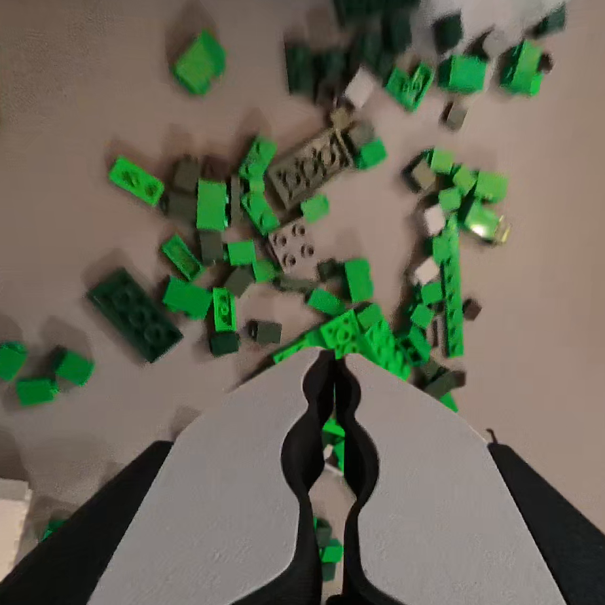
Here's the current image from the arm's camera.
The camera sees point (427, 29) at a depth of 0.223 m.
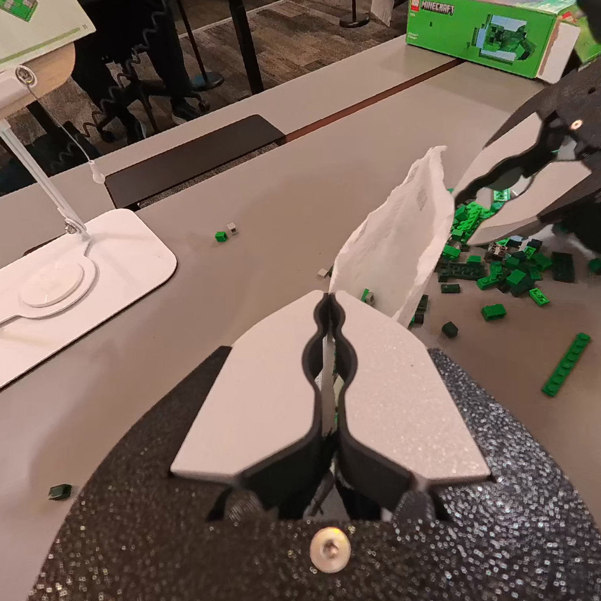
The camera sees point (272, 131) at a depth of 0.524 m.
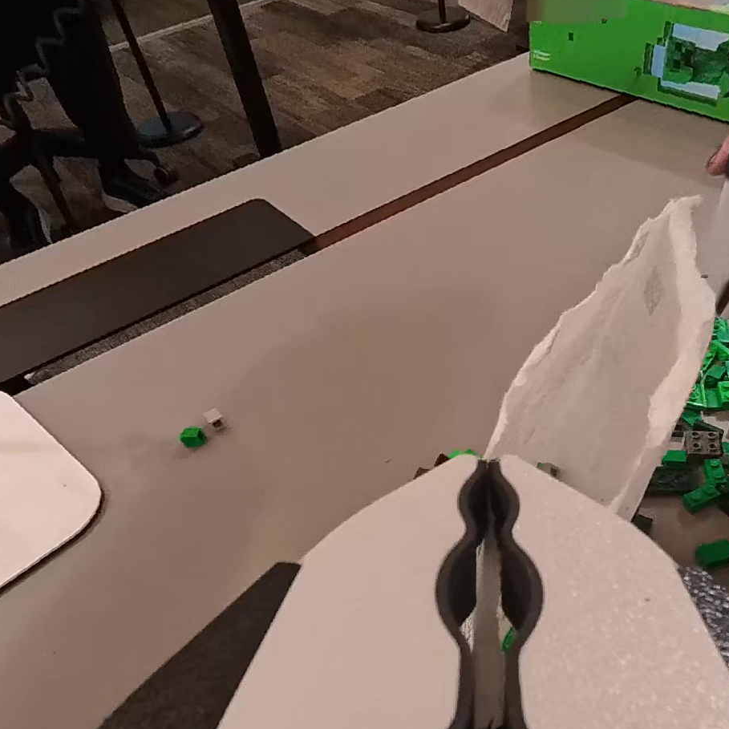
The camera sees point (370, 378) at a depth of 0.410 m.
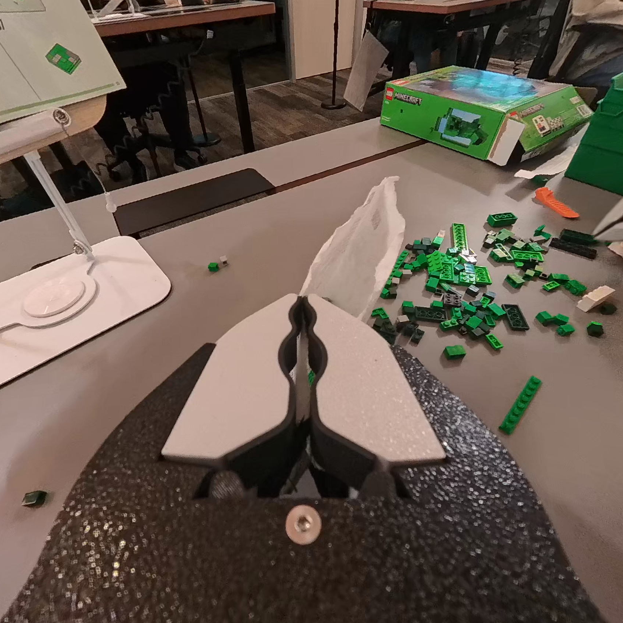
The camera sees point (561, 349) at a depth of 0.293 m.
